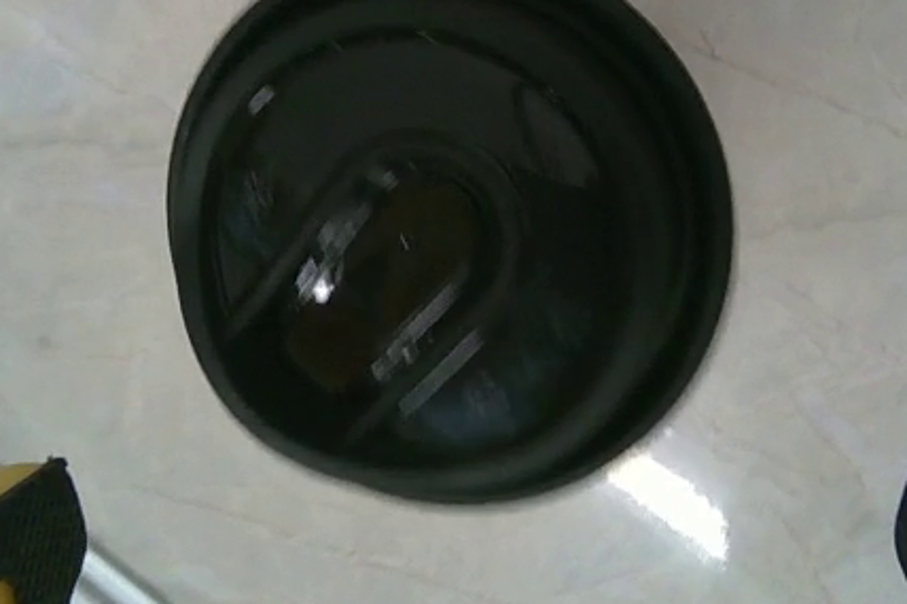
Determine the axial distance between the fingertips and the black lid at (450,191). It's 3.1 cm.
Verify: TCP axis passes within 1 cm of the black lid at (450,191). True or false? false
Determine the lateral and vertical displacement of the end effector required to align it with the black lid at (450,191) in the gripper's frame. It's 0.5 cm left and 2.3 cm up.
